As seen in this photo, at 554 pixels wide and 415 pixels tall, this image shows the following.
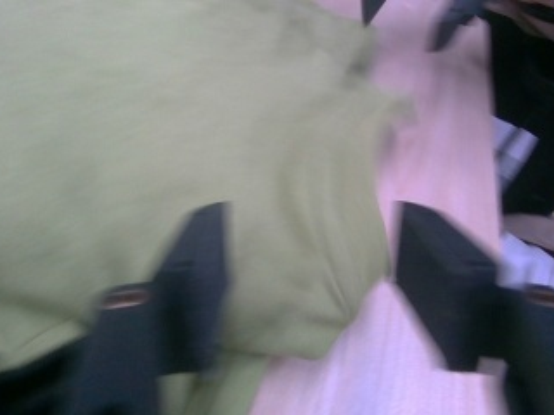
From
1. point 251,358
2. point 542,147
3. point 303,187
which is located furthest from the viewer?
point 542,147

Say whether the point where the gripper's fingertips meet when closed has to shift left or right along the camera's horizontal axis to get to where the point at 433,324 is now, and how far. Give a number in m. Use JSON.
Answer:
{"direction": "right", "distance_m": 0.024}

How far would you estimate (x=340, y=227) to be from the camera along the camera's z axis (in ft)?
0.566

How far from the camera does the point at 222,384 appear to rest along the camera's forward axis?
13.0cm

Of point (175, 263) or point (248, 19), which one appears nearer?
point (175, 263)

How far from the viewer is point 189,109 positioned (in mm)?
201

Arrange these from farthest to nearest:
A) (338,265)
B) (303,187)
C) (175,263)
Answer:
(303,187), (338,265), (175,263)

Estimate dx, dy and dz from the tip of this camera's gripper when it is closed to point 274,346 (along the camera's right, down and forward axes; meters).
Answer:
(-0.010, 0.043, 0.024)

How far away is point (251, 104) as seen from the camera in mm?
219

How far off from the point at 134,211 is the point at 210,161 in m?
0.046

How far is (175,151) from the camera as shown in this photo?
180 millimetres

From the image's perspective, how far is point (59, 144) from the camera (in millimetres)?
161

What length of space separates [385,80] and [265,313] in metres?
0.230

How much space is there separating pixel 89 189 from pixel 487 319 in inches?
5.68

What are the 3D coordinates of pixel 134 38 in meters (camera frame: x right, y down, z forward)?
(-0.085, -0.101, 0.223)

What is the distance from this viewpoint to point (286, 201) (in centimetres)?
17.3

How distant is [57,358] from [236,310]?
0.212ft

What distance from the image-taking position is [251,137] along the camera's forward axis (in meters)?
0.200

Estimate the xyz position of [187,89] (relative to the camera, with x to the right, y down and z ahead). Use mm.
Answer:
(-50, -67, 211)

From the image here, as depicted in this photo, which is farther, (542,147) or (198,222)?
(542,147)

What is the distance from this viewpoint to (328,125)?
8.78 inches

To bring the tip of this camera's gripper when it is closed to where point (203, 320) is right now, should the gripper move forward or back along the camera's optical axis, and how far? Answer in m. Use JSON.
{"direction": "back", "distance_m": 0.039}

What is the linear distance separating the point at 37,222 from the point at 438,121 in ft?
0.877

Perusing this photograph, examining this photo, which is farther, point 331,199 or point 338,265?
point 331,199

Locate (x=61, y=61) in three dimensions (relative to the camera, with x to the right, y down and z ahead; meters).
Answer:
(-0.111, -0.075, 0.192)

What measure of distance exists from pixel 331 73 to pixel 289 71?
3.5 centimetres

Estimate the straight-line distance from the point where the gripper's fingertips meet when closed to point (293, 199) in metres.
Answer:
0.062
